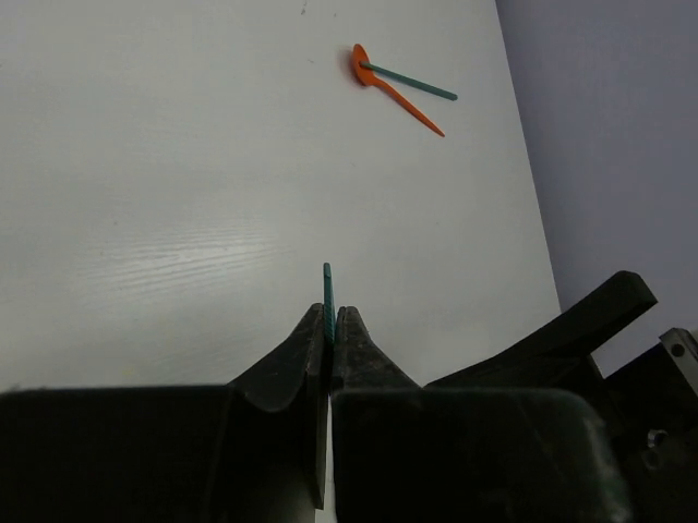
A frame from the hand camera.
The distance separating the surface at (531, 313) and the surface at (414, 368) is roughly 286 millimetres.
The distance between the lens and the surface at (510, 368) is 216 millimetres.
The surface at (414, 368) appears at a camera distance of 444 millimetres.
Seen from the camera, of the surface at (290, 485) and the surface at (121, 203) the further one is the surface at (121, 203).
